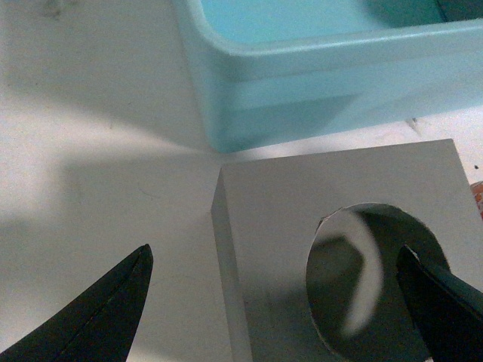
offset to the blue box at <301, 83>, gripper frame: 1.3 centimeters to the right, 4.7 centimeters up and 3.7 centimeters forward
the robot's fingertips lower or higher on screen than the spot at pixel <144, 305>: higher
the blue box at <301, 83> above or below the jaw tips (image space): above
